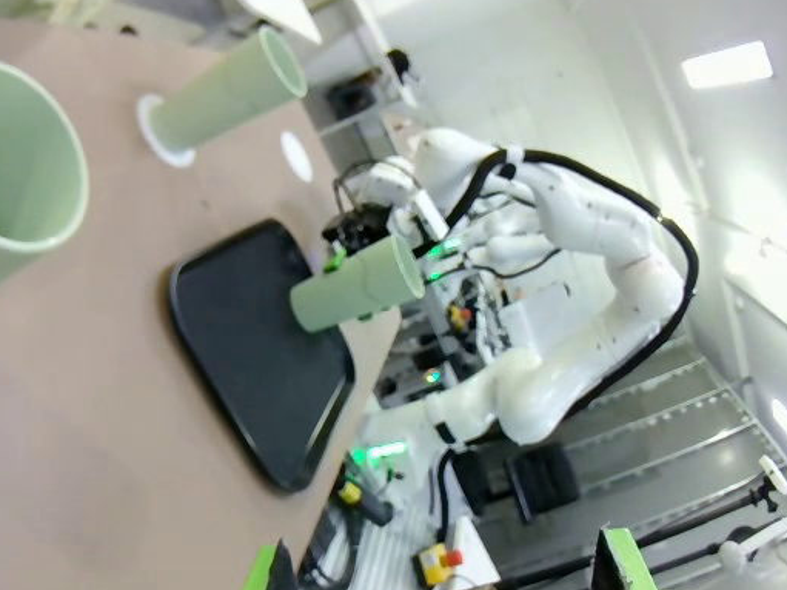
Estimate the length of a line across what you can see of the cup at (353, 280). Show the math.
Physical size ≈ 7.5 cm
Endpoints: (346, 258), (364, 314)
Apparent size = sqrt((364 - 346)^2 + (314 - 258)^2) = 59 px
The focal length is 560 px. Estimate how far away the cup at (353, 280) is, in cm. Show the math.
Depth = focal length * physical size / apparent size = 560 * 7.5 / 59 = 71.2 cm
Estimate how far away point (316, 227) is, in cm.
92.4
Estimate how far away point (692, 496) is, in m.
3.204
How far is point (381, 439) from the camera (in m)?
1.113
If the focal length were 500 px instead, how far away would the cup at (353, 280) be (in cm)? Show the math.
Depth = focal length * physical size / apparent size = 500 * 7.5 / 59 = 63.6 cm
